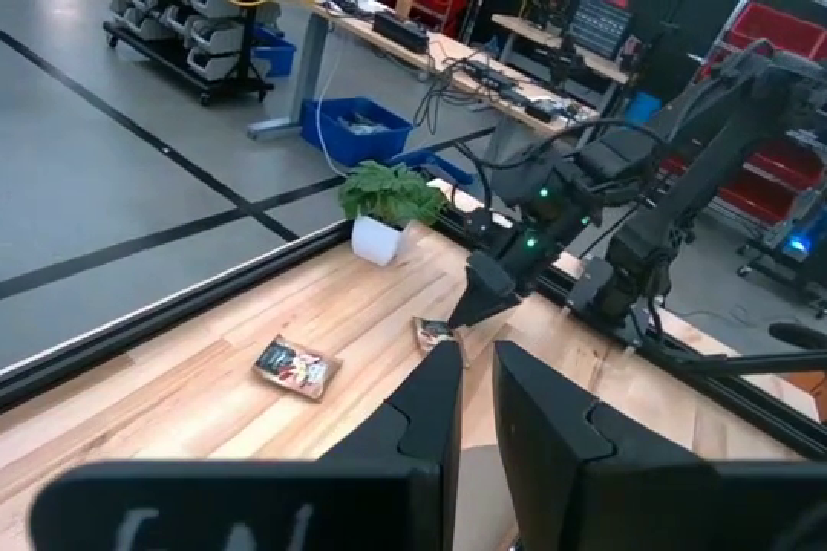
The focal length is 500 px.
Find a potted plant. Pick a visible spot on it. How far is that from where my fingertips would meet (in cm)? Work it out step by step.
Where the fingertips would meet: pixel (478, 366), depth ≈ 11.0 cm
Potted plant: pixel (389, 198), depth ≈ 62.6 cm
Ahead = object depth − fingertip depth = 62.6 − 11.0 = 51.6 cm
Right of the fingertips ≈ -6.4 cm
Down from the fingertips ≈ -12.2 cm
Total distance = √(ahead² + right² + down²) = √(51.6² + (-6.4)² + (-12.2)²) = 53.4 cm
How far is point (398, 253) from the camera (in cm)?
73.3
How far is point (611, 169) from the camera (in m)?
0.530
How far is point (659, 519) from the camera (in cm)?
4.1
